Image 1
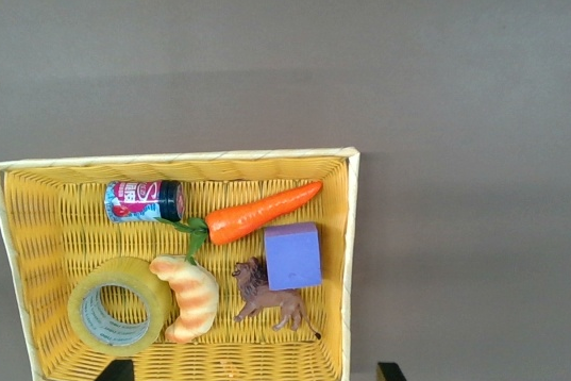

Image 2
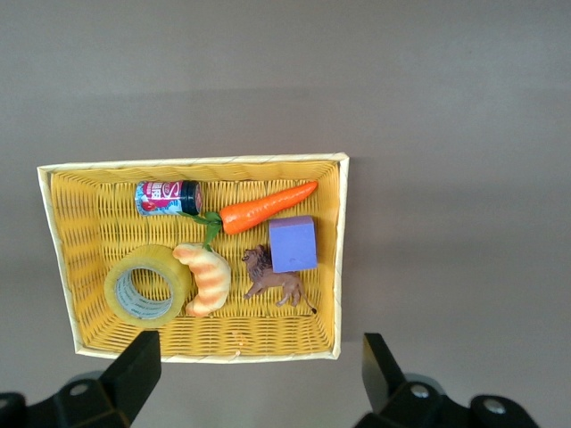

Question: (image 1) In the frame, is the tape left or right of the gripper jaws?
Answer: Left.

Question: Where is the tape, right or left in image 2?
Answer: Left.

